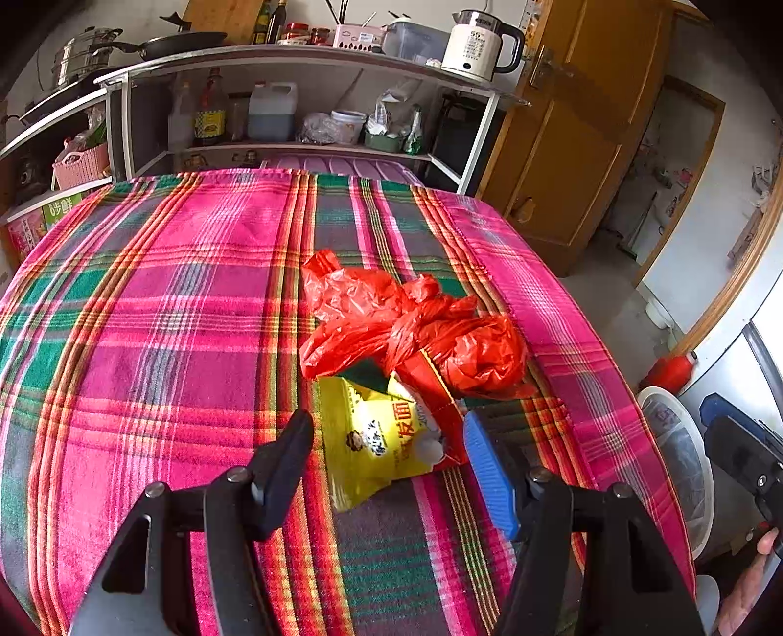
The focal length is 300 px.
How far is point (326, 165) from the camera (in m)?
0.885
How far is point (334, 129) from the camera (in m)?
0.822
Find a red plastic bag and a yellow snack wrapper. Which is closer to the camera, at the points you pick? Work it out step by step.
Red plastic bag: pixel (368, 314), depth ≈ 13.4 cm
Yellow snack wrapper: pixel (376, 440), depth ≈ 10.8 cm
Depths: 10.8 < 13.4
Answer: yellow snack wrapper
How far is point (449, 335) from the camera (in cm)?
12.5
